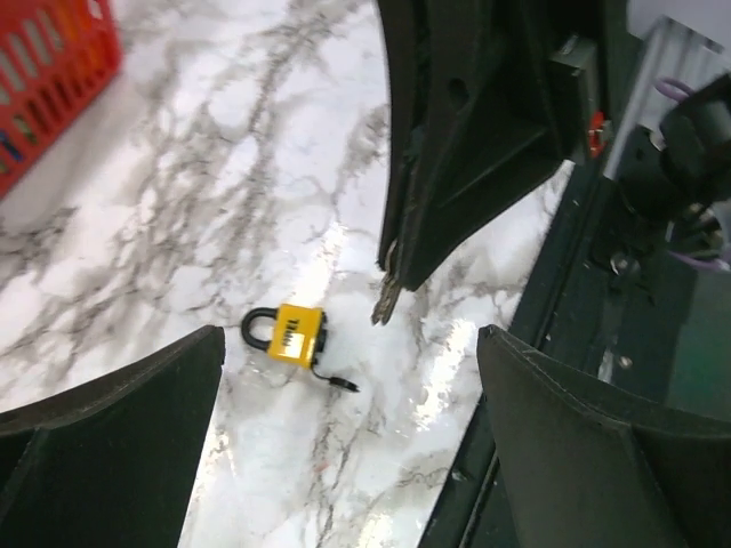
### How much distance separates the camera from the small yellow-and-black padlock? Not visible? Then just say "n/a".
Approx. 34.2 cm.

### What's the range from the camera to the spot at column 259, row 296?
Approx. 37.6 cm.

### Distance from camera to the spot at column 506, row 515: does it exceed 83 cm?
No.

